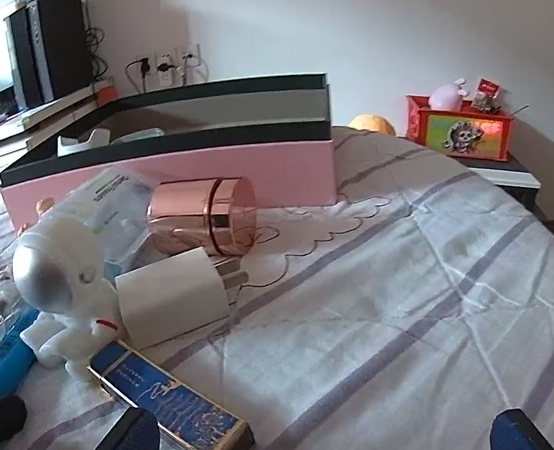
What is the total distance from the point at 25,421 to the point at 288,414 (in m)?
0.118

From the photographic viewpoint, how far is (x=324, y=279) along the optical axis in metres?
0.195

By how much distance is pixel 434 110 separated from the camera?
112.6 cm

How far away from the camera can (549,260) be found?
19.0cm

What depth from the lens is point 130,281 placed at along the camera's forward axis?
0.599 ft

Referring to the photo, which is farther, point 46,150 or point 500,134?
point 500,134

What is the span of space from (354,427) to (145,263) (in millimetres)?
151

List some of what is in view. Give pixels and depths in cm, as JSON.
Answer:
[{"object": "red box", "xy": [462, 131], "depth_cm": 113.8}, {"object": "white charger", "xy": [172, 298], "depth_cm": 17.1}, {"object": "rose-gold cylinder", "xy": [201, 221], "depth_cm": 21.1}]

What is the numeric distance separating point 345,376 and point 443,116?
3.845ft

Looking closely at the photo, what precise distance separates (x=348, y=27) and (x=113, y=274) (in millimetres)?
1287

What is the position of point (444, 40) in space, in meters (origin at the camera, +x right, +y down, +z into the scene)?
(0.550, -0.672, 1.191)

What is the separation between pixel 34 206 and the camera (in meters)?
0.290

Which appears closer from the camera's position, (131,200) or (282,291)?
(282,291)

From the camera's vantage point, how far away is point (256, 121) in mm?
471

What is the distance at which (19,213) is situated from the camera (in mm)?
295

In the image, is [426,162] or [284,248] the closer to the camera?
[284,248]

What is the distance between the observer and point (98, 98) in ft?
4.290

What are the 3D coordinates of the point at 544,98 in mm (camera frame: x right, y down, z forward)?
(975, -537, 1204)
